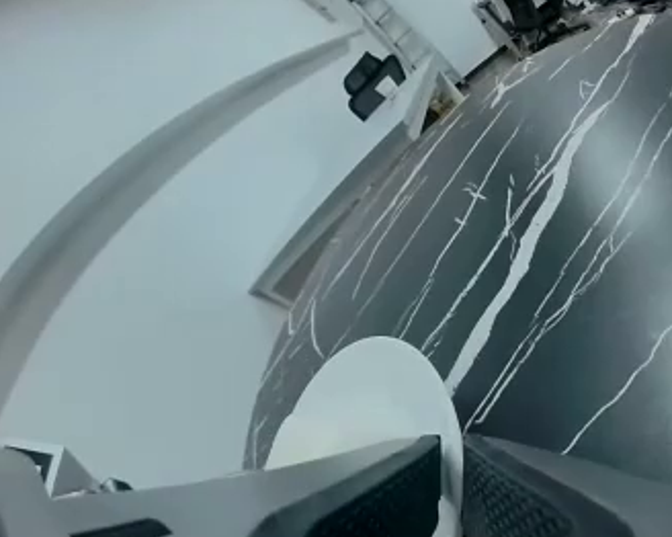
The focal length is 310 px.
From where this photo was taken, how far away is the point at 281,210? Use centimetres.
About 172.0 centimetres from the camera.

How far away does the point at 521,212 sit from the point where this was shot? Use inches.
7.8 inches or so.

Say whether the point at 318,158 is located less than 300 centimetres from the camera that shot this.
Yes.

